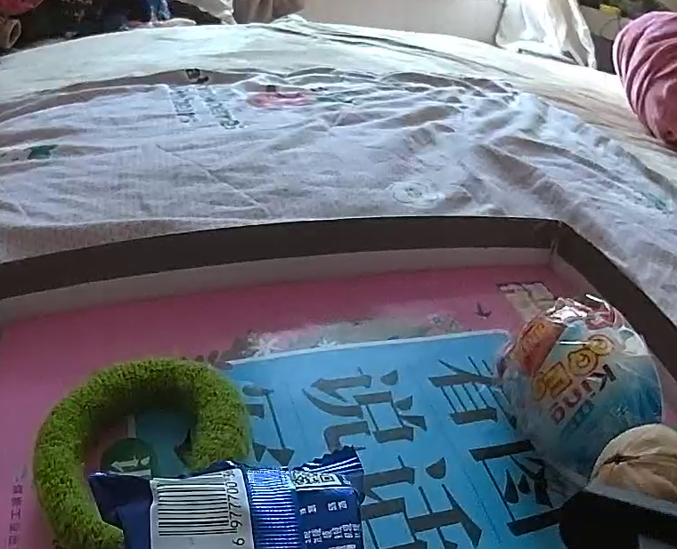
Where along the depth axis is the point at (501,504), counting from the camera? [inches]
The camera is 6.6 in from the point at (501,504).
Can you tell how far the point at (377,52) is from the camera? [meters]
Looks like 1.013 m.
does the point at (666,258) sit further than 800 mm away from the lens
nope
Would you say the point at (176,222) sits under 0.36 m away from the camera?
yep
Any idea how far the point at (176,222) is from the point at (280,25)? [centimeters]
Close to 117.4 cm.
